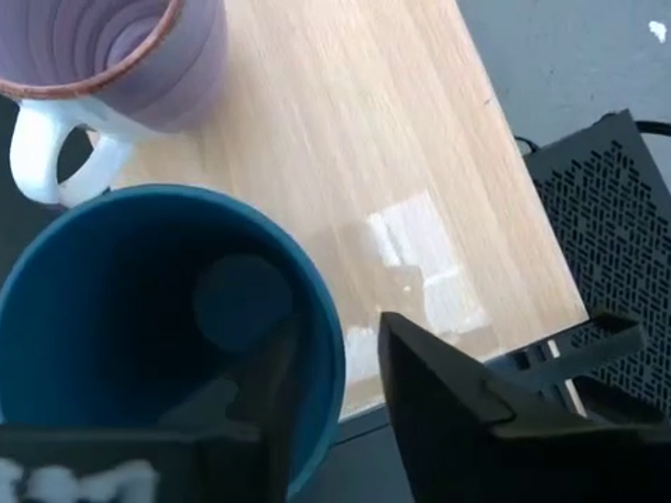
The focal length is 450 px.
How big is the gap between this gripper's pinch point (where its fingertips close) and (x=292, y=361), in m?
0.029

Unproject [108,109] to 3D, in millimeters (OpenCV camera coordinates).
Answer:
(-72, -45, 137)

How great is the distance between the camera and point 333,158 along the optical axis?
224 mm

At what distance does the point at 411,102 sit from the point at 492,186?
0.188ft

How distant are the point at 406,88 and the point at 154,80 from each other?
0.432ft

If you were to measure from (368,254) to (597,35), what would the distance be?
1.359m

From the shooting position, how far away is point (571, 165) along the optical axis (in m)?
0.669

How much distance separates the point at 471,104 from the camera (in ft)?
0.748

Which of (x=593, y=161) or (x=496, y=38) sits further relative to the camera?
(x=496, y=38)

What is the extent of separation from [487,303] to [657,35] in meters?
1.422

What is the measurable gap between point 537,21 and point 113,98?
1.388 meters

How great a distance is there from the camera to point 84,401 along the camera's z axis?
0.398 ft

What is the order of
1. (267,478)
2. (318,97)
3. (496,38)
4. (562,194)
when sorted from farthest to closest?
(496,38) → (562,194) → (318,97) → (267,478)

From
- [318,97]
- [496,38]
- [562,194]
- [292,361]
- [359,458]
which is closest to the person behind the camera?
[292,361]

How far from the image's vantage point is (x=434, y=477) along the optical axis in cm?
7.6

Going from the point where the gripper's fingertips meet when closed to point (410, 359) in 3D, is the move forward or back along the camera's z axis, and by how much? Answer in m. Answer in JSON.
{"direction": "back", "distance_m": 0.026}

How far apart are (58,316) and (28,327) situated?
0.038 ft

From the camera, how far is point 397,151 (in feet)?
0.742

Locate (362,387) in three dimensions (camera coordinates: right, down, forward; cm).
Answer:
(1.3, 6.8, 22.7)

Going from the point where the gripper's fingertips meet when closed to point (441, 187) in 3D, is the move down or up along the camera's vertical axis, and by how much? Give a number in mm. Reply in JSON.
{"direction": "up", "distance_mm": 50}

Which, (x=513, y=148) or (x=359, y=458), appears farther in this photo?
(x=359, y=458)

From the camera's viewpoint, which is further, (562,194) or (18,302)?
(562,194)

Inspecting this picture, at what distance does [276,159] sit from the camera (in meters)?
0.223

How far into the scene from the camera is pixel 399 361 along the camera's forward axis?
8.9 cm

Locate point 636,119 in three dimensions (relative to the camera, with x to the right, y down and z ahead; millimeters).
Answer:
(794, -350, 1261)

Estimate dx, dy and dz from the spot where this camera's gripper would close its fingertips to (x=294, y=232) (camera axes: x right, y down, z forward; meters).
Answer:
(-0.022, -0.028, 0.114)

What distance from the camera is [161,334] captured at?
180 millimetres
